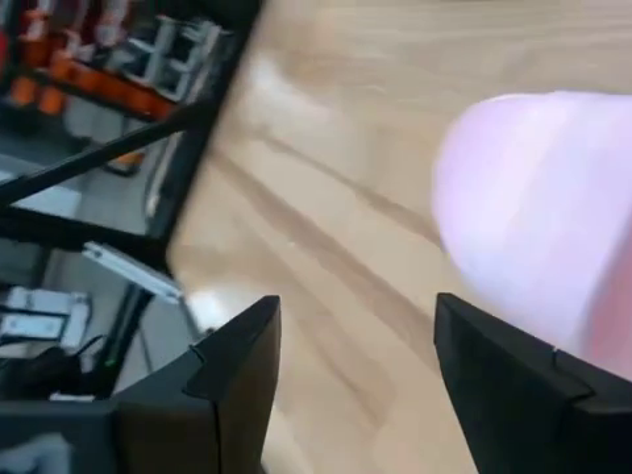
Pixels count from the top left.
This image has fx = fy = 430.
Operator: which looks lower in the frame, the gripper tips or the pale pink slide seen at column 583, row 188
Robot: The gripper tips.
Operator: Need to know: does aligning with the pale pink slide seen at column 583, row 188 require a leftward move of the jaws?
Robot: No.
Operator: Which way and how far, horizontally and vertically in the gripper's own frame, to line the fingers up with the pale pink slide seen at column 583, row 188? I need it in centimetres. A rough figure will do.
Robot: 8 cm right and 2 cm up.
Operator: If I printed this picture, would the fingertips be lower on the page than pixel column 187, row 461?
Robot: No.
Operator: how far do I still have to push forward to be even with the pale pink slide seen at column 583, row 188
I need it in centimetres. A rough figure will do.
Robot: 5 cm.
